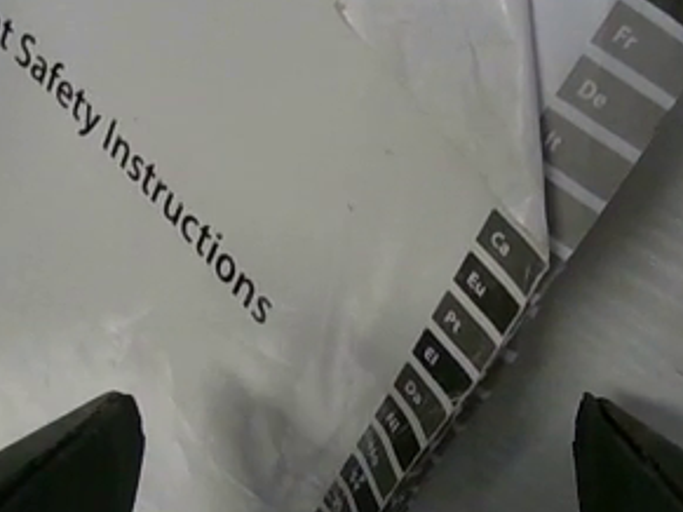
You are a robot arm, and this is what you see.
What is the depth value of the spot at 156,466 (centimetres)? Roughly 20.9 centimetres from the viewpoint.
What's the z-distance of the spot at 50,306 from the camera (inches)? Roughly 8.6 inches.
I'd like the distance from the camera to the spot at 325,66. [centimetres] Roughly 16.9 centimetres from the viewpoint.
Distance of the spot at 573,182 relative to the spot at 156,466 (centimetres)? ~12.9 centimetres
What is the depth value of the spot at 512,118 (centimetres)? Maybe 11.6 centimetres.
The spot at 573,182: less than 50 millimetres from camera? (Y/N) N
